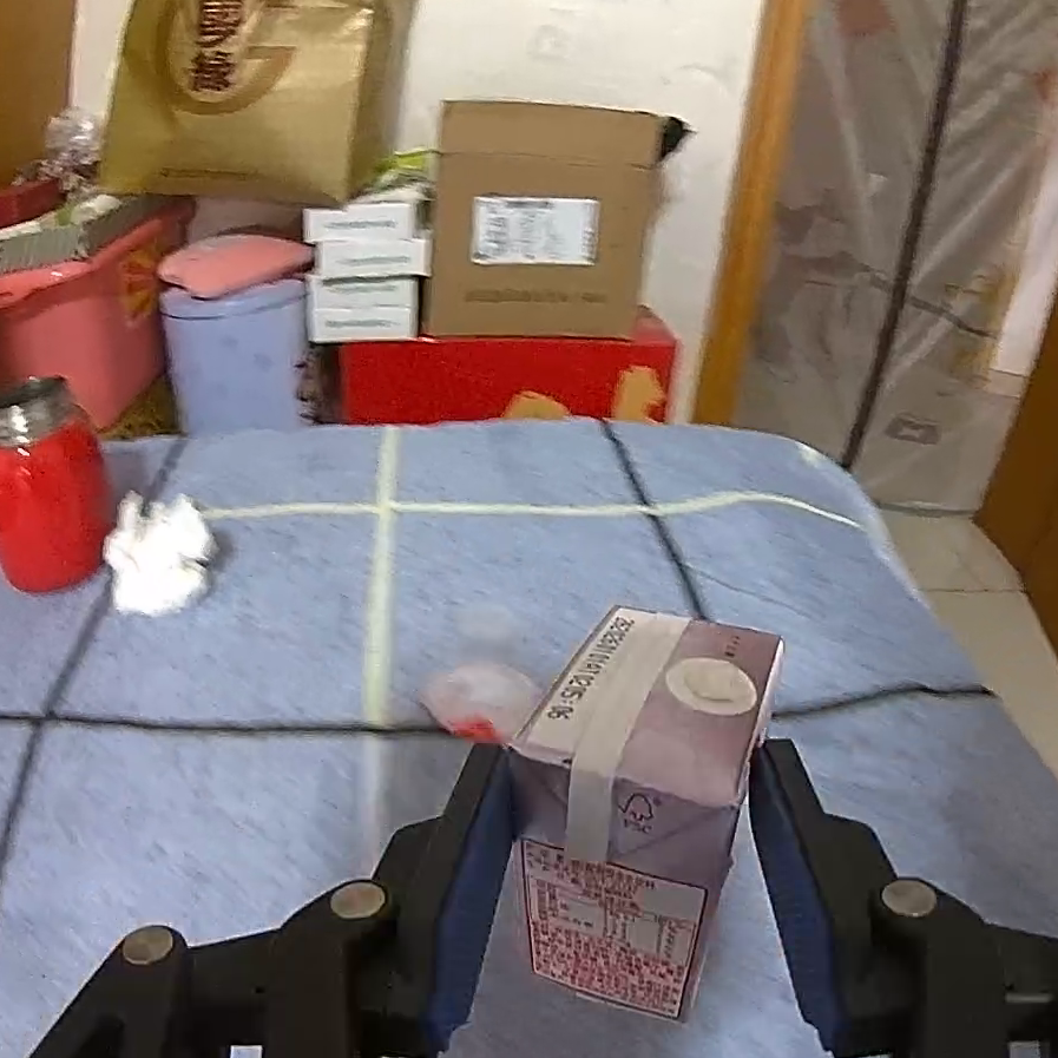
**Suppose a robot drags the paper bag located at (267, 32) a little to the right. Relative to the image, is that toward the centre or away from the centre?**
Toward the centre

**Does dragging the white tissue wad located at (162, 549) rightward take it away from the middle of the image?**
No

